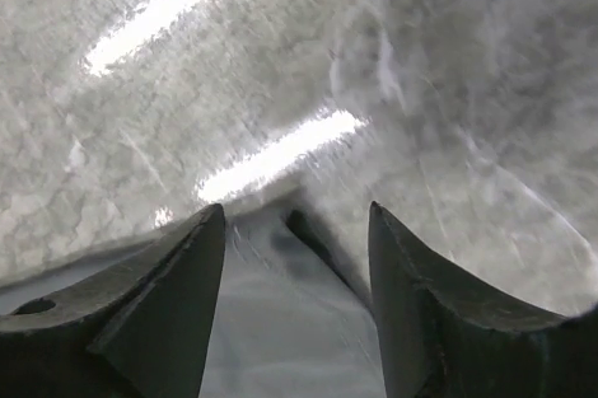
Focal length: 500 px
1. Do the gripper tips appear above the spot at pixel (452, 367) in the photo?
yes
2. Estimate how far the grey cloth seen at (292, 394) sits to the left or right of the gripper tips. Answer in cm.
0.4 to the left
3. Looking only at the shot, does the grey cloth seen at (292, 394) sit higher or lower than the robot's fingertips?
lower
